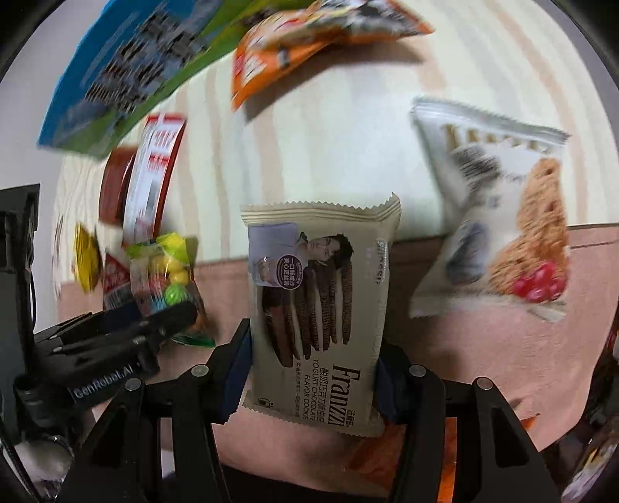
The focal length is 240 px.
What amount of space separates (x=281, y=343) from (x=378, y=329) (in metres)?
0.038

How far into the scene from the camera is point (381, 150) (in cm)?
10.2

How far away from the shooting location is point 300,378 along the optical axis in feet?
0.286

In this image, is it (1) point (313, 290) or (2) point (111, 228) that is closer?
(1) point (313, 290)

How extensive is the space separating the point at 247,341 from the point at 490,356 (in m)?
0.123

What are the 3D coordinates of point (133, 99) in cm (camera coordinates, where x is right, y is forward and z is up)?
(-18.4, 15.6, 17.2)

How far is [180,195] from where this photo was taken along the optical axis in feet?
0.488

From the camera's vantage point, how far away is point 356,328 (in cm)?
8.0

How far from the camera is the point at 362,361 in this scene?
79 mm

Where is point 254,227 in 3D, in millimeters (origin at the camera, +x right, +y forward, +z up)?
(-20, 90, 13)

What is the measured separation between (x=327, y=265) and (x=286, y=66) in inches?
4.69

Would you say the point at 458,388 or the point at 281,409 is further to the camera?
the point at 281,409

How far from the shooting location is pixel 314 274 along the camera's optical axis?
3.27 inches

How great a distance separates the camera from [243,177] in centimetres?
13.1

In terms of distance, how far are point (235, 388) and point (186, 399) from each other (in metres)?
0.021

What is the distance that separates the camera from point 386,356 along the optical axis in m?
0.079

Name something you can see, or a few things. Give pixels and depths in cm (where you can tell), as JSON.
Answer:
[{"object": "white oat cookie pack", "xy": [499, 240]}, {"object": "blue-and-green milk carton box", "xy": [128, 74]}, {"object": "beige Franzzi cookie pack", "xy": [321, 310], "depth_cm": 8.3}]

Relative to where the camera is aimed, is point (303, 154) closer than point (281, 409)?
No
